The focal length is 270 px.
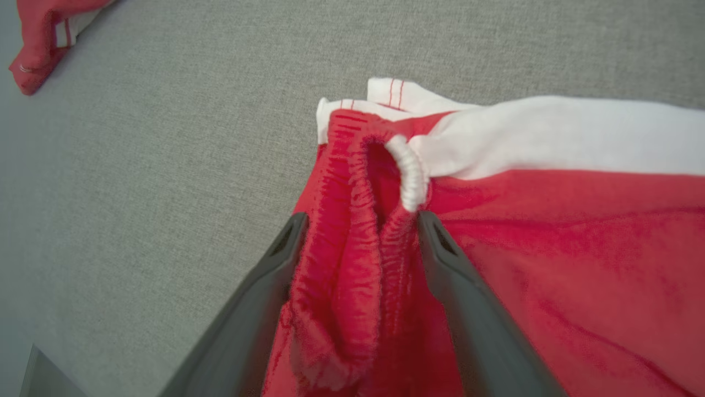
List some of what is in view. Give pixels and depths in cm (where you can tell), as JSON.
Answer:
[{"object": "gathered red waistband", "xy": [352, 188]}, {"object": "garment", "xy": [550, 231], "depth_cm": 11.3}]

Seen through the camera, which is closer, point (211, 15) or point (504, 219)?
point (504, 219)

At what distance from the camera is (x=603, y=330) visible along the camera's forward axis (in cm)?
10.1

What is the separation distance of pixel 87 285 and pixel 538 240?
0.291m

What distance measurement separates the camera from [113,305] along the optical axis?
18.1 cm

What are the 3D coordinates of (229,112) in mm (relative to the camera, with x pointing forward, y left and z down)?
(175, 80, -55)

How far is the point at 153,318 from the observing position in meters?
0.167

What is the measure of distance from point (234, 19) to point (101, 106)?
14.1 centimetres

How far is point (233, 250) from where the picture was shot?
0.508 ft

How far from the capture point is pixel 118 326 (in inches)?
7.01

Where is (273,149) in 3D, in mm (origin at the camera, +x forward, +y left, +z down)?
(159, 47, -29)

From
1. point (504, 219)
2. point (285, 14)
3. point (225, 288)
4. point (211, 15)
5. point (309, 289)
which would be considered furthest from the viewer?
point (211, 15)

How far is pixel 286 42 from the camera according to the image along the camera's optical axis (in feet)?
0.577

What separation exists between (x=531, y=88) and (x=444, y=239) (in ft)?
0.303

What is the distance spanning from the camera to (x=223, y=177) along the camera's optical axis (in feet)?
0.545

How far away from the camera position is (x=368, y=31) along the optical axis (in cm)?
16.0

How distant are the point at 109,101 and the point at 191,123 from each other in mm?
105

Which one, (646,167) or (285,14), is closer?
(646,167)
